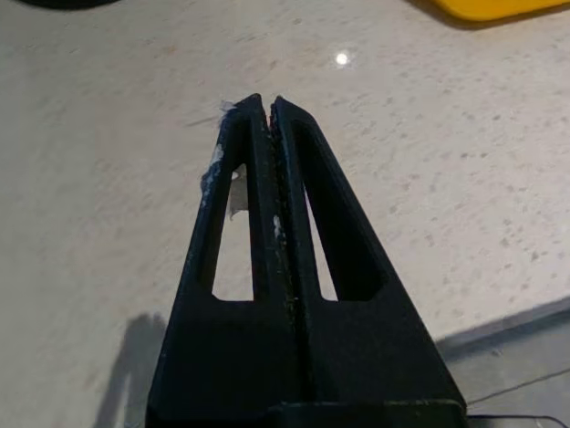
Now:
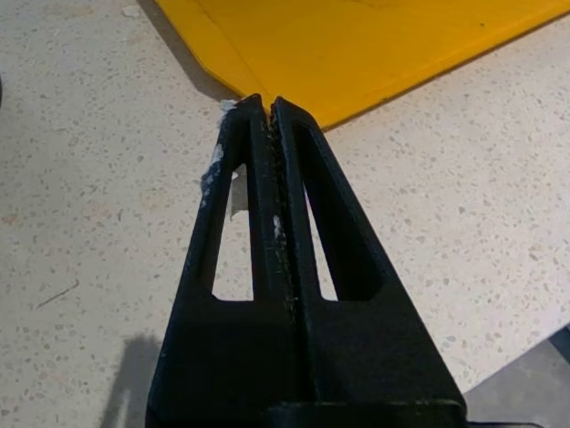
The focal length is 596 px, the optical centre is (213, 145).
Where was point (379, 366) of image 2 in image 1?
on the gripper
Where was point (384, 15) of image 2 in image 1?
out of view
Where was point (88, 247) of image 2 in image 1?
[240, 85]
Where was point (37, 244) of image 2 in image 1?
[192, 74]
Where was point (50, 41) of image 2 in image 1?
out of view
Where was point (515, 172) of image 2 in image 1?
out of view
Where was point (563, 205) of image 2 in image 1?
out of view
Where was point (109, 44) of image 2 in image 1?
out of view
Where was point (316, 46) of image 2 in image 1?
out of view
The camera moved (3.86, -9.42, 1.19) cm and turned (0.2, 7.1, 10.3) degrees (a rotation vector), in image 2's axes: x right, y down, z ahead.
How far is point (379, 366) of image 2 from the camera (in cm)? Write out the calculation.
Same point in image 1: it moves with the camera, so can't triangulate
Depth by eye ~ 7.8 cm
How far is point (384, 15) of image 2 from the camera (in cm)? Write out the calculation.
Same point in image 1: out of view, so can't triangulate
Depth by eye ~ 45.8 cm
